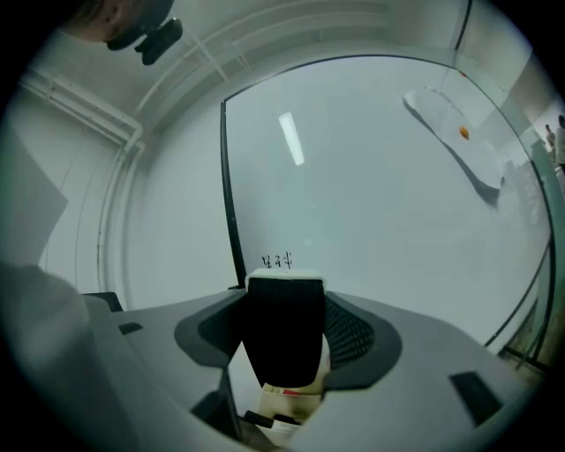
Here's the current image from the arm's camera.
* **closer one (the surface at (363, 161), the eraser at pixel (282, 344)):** the eraser at pixel (282, 344)
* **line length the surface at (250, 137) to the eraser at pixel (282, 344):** 35.0 centimetres
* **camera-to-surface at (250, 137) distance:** 26.0 centimetres
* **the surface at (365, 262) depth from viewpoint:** 15.9 centimetres
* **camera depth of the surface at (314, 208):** 19.3 centimetres
